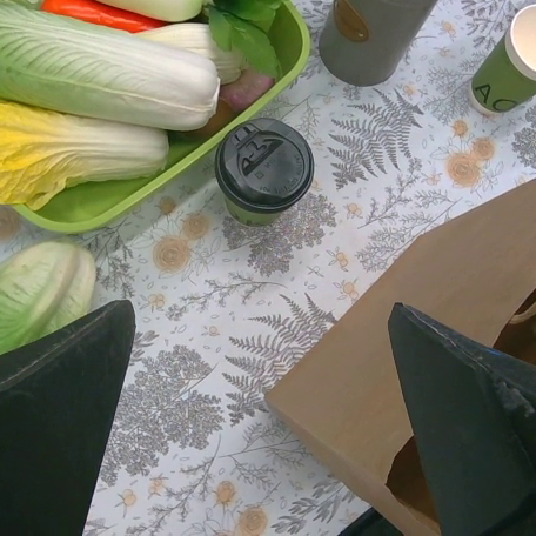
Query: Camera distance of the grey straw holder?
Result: Approximately 466 mm.
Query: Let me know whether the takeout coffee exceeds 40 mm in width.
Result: Yes.
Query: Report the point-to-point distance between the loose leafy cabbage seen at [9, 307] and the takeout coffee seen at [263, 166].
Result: Approximately 246 mm.
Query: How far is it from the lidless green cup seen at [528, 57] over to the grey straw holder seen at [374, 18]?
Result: Approximately 171 mm.
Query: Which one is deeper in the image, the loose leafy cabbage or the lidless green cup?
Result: The lidless green cup.
